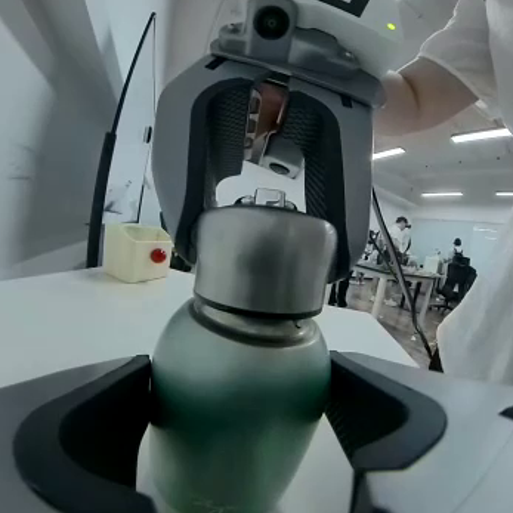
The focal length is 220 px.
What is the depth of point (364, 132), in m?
0.100
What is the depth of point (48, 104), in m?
0.638
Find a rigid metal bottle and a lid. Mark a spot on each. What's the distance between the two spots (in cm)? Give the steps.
Rigid metal bottle: pixel (241, 370), depth ≈ 7.1 cm
Lid: pixel (263, 259), depth ≈ 7.4 cm
Difference across the image ≈ 3.9 cm
Depth difference = 7.4 − 7.1 = 0.3 cm
Total distance = √(difference across the image² + depth difference²) = √(3.9² + 0.3²) = 3.9 cm
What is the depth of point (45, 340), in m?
0.169
